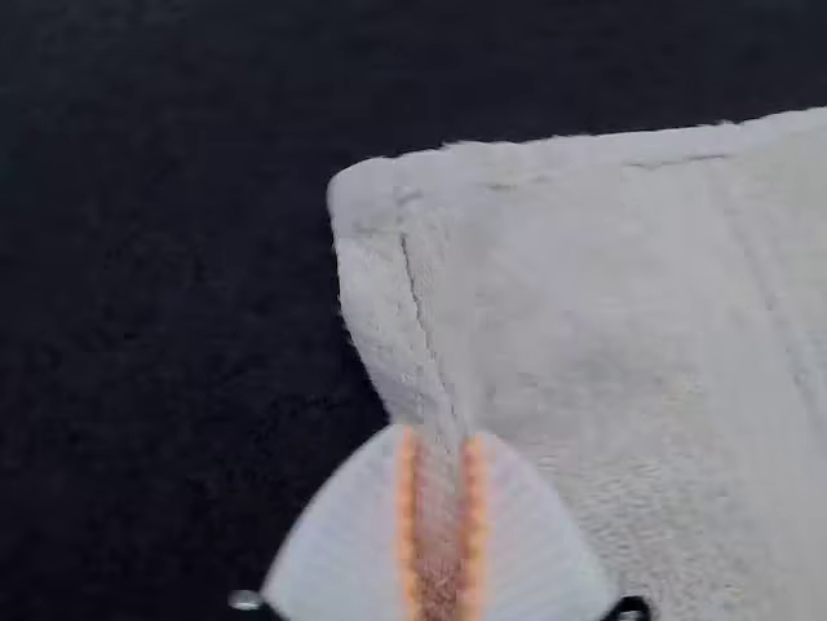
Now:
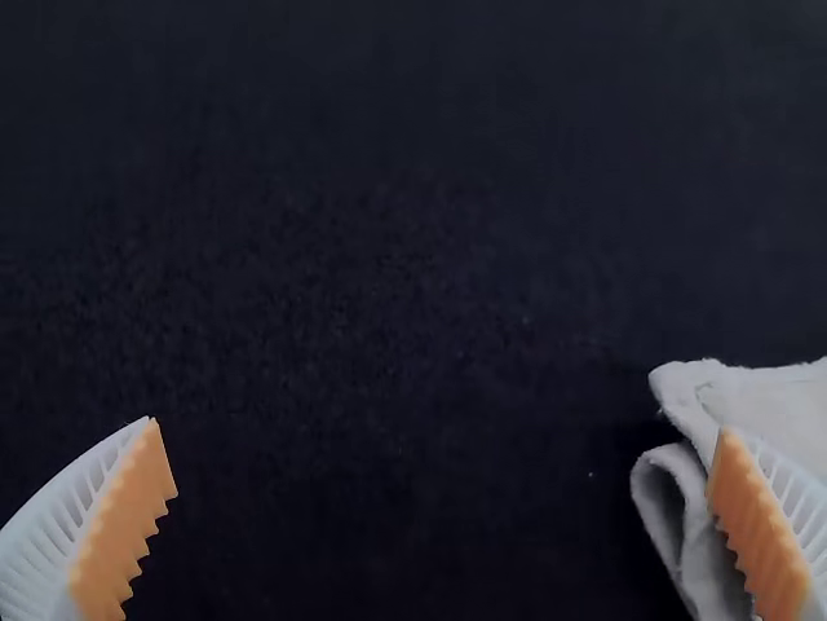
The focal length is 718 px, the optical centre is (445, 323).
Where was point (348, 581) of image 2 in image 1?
out of view
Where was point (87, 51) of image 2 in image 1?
out of view
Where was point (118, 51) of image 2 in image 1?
out of view
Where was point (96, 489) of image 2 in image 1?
on the gripper
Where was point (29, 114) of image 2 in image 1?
out of view
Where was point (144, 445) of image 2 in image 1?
on the gripper
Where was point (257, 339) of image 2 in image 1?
out of view
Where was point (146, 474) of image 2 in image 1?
on the gripper
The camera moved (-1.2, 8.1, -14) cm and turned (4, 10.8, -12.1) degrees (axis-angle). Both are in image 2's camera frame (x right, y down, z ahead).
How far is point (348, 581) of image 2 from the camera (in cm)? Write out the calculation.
Same point in image 1: out of view, so can't triangulate
Depth by eye ≈ 17.4 cm
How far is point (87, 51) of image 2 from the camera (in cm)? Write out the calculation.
Same point in image 1: out of view, so can't triangulate
Depth by eye ≈ 23.6 cm
